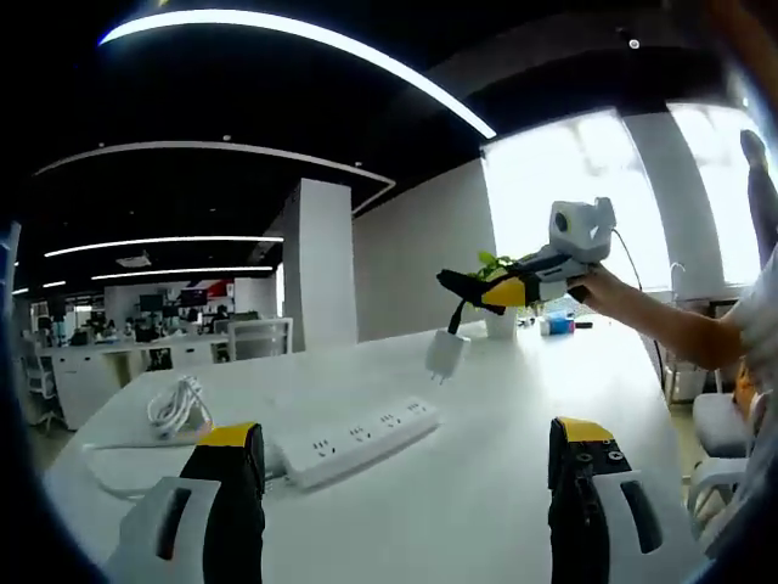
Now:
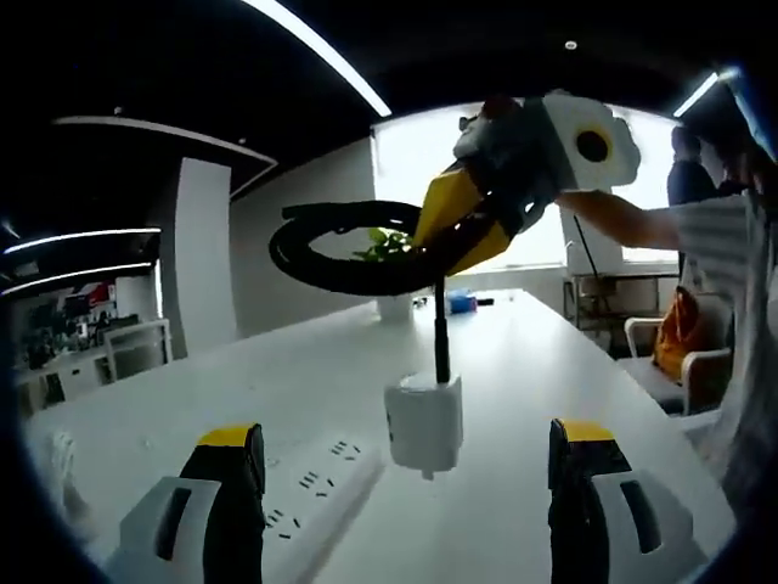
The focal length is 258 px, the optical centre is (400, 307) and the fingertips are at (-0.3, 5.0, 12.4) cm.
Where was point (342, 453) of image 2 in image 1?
[413, 409]
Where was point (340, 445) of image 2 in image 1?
[414, 405]
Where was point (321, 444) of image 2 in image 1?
[401, 403]
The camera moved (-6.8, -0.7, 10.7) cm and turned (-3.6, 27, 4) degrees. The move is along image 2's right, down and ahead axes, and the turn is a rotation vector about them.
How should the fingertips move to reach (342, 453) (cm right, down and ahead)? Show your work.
Match in image 1: (413, 409)
Lens distortion: too large to triangulate
Estimated depth ≈ 17.8 cm
Right of the camera ≈ -4.6 cm
Down from the camera ≈ 11.6 cm
Offset = (right, down, depth) − fingertips = (-4.6, 11.6, 17.8) − (-0.3, 5.0, 12.4) = (-4.3, 6.6, 5.4) cm
Would the fingertips close on that exact spot? no
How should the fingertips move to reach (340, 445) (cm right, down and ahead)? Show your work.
Match in image 1: (414, 405)
Lens distortion: too large to triangulate
Estimated depth ≈ 18.8 cm
Right of the camera ≈ -4.9 cm
Down from the camera ≈ 11.5 cm
Offset = (right, down, depth) − fingertips = (-4.9, 11.5, 18.8) − (-0.3, 5.0, 12.4) = (-4.6, 6.5, 6.4) cm
Would the fingertips close on that exact spot? no
